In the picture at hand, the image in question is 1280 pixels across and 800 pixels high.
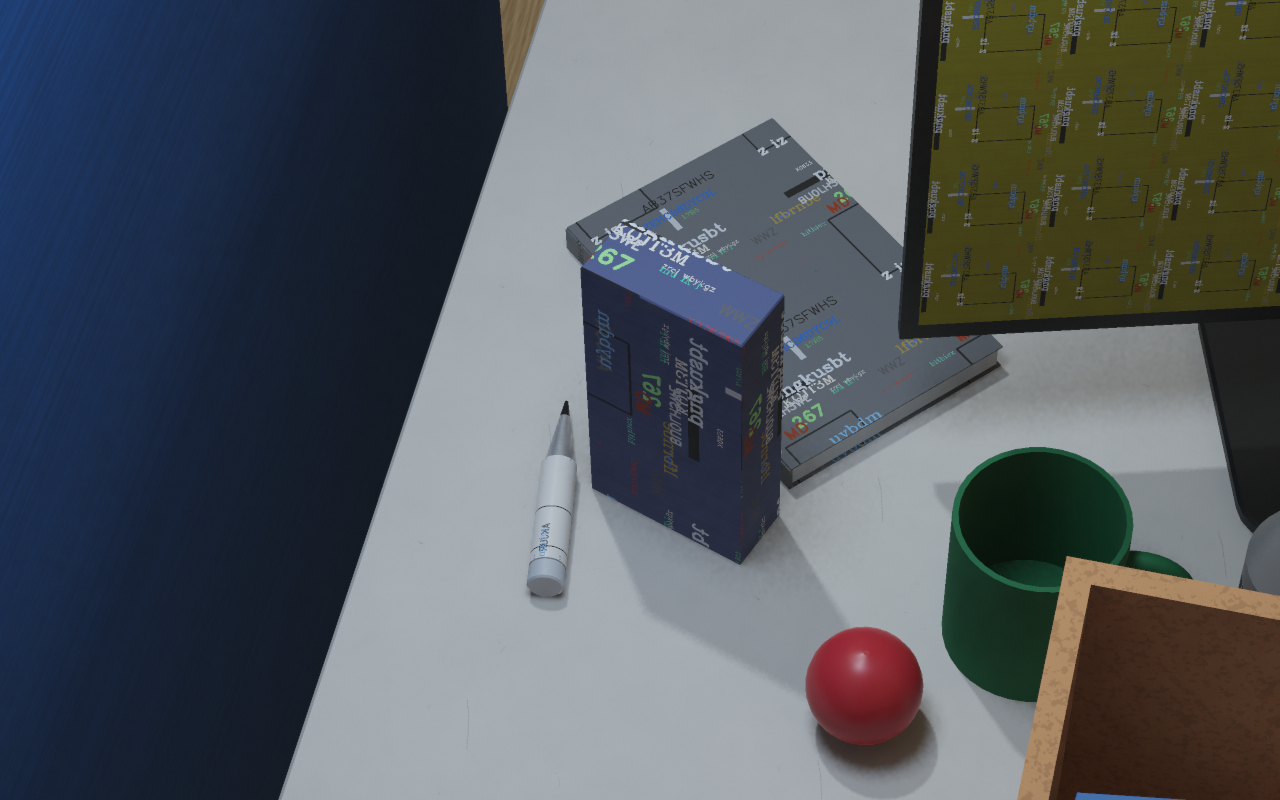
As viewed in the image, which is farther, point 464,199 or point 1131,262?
point 464,199

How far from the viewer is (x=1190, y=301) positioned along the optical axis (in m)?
1.575

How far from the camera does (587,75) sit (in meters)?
1.824

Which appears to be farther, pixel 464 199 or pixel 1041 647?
pixel 464 199

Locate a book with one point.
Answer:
(825, 284)

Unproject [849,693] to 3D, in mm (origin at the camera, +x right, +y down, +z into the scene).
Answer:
(99, 139, 1500)

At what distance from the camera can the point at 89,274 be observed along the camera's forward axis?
4.885ft

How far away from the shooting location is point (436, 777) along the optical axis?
1.533 m

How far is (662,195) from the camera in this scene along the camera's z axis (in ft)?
5.717

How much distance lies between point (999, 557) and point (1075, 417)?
107 millimetres

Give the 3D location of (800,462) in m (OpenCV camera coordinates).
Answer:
(0.082, 0.032, 1.626)

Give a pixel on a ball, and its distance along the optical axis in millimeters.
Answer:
(864, 685), 1498 millimeters

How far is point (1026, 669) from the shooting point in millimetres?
1531

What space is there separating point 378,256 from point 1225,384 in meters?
0.619

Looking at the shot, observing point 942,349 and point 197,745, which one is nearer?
point 942,349

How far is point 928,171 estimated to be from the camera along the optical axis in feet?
4.890

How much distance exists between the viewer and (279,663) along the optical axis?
6.423ft

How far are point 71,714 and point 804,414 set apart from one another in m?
0.403

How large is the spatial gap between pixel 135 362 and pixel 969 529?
42.2 cm
